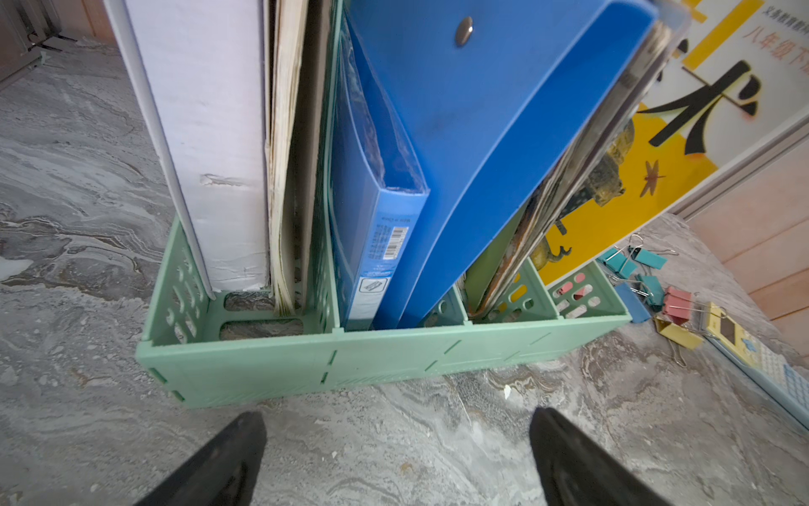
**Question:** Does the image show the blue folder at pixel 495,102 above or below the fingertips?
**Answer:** Above.

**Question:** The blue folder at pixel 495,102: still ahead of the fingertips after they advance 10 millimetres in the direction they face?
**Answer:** Yes.

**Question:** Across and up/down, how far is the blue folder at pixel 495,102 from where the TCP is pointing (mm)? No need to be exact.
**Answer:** Right by 29 millimetres, up by 89 millimetres.

